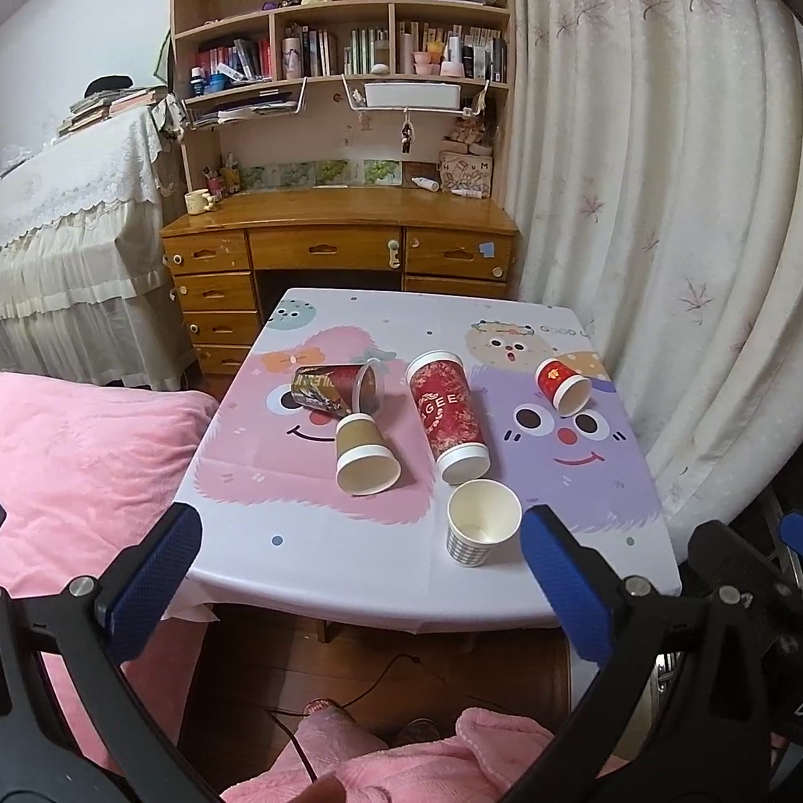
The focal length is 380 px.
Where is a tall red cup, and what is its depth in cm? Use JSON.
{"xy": [446, 416], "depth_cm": 48.3}
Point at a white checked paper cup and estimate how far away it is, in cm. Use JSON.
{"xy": [480, 522], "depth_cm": 39.0}
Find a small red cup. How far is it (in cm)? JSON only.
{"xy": [562, 385], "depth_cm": 54.7}
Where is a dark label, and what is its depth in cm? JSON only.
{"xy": [335, 388], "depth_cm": 53.5}
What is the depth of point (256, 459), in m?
0.529
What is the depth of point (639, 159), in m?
0.449
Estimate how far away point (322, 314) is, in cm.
82.2
